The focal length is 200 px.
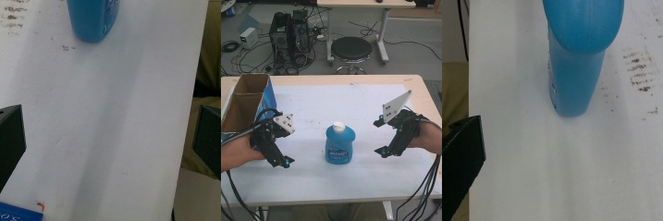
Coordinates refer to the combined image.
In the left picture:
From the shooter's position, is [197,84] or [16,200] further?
[197,84]

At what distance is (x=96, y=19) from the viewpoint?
0.193 metres

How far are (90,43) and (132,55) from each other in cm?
5.2

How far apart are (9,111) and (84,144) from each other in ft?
0.479

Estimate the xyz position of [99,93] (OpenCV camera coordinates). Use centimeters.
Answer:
(-1.3, -2.0, 23.6)

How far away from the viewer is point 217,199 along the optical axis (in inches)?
28.77

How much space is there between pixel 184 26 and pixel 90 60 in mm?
122

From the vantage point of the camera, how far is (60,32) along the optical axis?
24.0 cm

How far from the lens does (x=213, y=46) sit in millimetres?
407

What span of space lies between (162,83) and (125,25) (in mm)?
84

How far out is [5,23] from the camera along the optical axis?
23.7cm

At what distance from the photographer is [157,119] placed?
0.237 m

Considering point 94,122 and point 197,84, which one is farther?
point 197,84

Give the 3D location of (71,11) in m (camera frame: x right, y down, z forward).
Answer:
(-0.038, -0.095, 0.189)

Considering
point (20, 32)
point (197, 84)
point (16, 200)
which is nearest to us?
point (16, 200)

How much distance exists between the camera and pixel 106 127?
0.761 ft

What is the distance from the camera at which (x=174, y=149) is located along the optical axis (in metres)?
0.235
